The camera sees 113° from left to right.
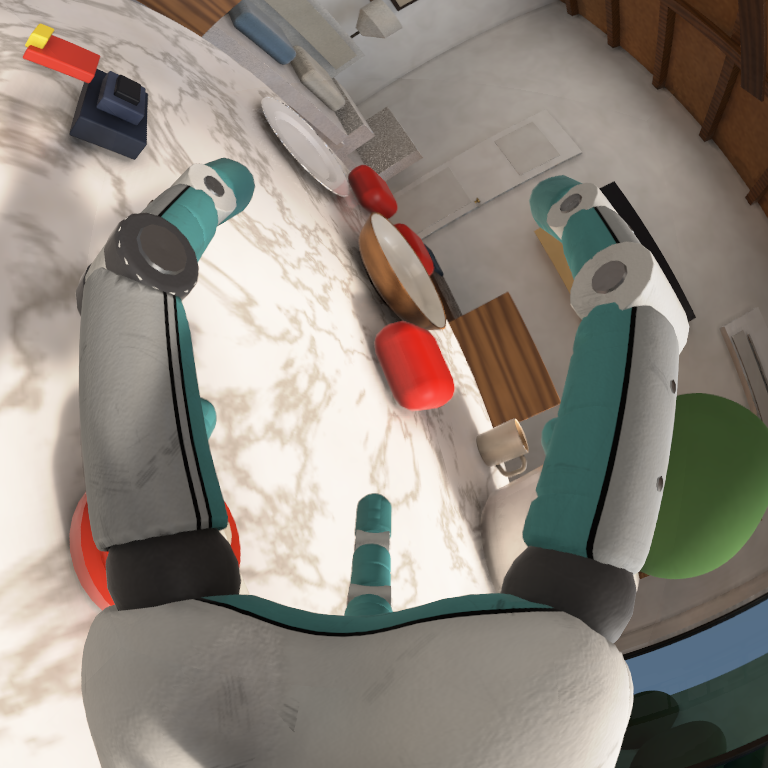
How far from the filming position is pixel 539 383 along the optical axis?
139.1 cm

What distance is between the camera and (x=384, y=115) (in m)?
3.066

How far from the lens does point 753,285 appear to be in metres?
2.119

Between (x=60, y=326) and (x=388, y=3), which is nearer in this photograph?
(x=60, y=326)

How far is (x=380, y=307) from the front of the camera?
2.176ft

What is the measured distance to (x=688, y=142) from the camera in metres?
2.287

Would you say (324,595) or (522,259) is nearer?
(324,595)

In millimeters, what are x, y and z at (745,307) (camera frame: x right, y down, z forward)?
(2964, -627, 2169)

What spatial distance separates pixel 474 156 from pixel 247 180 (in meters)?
3.874

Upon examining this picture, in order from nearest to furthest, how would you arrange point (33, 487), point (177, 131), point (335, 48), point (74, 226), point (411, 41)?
point (33, 487), point (74, 226), point (177, 131), point (335, 48), point (411, 41)

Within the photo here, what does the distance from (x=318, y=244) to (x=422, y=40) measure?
4466 millimetres

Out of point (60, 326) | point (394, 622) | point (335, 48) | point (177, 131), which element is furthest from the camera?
point (335, 48)

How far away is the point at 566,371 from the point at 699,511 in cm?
274.3

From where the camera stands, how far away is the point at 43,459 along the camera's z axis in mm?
143

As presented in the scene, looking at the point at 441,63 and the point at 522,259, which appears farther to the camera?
the point at 441,63

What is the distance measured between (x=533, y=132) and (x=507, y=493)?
3645 mm

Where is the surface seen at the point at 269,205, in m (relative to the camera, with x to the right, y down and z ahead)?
(-0.155, -0.242, 0.474)

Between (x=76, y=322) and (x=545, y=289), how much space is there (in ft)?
10.744

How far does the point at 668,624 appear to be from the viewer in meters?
2.268

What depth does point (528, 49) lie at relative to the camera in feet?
9.568

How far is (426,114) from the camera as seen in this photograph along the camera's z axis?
136.30 inches

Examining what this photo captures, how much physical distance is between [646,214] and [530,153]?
46.61 inches

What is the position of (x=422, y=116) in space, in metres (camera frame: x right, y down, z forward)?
(0.413, -2.870, 3.483)
